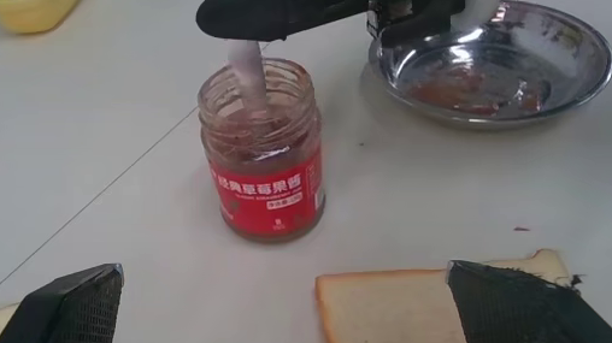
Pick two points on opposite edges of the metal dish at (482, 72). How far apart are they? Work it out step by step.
Physical span: about 13.3 cm
Opposite edges: (397, 100), (601, 34)
Apparent span = sqrt((601 - 397)^2 + (100 - 34)^2) = 214 px
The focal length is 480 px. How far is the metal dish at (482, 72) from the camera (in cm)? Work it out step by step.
Depth = focal length * physical span / apparent span = 480 * 13.3 / 214 = 29.8 cm
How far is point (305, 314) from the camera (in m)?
0.220
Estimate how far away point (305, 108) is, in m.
0.199
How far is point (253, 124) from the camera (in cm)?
19.8
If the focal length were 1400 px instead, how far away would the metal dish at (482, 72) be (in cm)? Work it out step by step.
Depth = focal length * physical span / apparent span = 1400 * 13.3 / 214 = 87.0 cm
